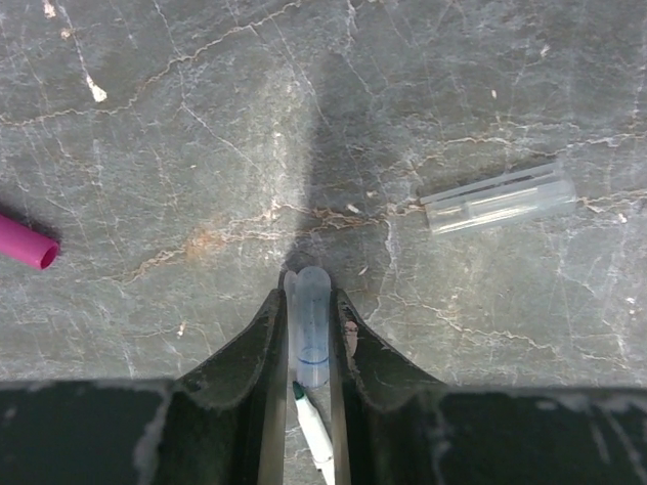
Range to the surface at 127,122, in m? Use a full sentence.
The z-distance from the camera to the surface at 127,122 is 0.134 metres.
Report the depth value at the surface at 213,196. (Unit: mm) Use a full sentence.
Relative to the camera, the surface at 213,196 sits at a depth of 141 millimetres.
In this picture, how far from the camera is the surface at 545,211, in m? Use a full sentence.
Relative to the camera, the surface at 545,211 sits at a depth of 0.126 metres.
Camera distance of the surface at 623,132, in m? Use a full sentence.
From where the picture was taken, the surface at 623,132 is about 0.123 metres away.
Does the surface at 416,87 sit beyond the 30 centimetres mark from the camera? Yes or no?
No.
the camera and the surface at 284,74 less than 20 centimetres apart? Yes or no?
Yes.
